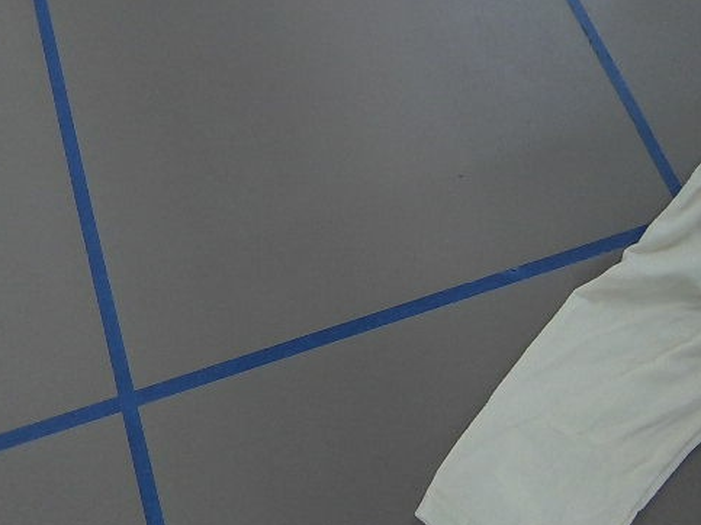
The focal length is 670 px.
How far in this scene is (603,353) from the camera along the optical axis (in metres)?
0.446

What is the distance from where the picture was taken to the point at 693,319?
1.493 feet

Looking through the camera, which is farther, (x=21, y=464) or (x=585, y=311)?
(x=585, y=311)

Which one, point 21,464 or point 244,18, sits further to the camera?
point 244,18

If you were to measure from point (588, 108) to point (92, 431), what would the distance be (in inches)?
16.30

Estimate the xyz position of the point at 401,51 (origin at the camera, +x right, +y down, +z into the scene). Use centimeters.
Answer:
(3.9, -16.3, 51.4)

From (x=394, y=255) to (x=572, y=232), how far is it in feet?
0.416

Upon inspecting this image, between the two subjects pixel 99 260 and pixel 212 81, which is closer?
pixel 99 260

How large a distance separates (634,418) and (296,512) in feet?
0.718

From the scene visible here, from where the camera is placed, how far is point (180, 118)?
0.490 m

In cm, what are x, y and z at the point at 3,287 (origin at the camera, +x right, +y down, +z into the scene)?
(-23.3, 1.7, 44.7)

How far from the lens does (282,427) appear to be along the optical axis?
427 mm

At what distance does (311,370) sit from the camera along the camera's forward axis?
43.8 cm

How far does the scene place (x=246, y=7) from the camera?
0.521 meters

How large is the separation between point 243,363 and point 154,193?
13.7 centimetres

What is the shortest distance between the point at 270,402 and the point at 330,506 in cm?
7.2

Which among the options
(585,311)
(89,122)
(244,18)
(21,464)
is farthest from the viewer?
(244,18)

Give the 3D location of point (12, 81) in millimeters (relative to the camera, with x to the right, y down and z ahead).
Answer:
(-254, -136, 494)

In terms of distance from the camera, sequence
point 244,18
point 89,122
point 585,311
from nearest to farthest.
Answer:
1. point 585,311
2. point 89,122
3. point 244,18

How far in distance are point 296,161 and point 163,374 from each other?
17.4 cm

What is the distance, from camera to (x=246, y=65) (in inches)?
19.88

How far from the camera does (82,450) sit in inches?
16.45

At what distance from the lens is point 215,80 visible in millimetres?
501
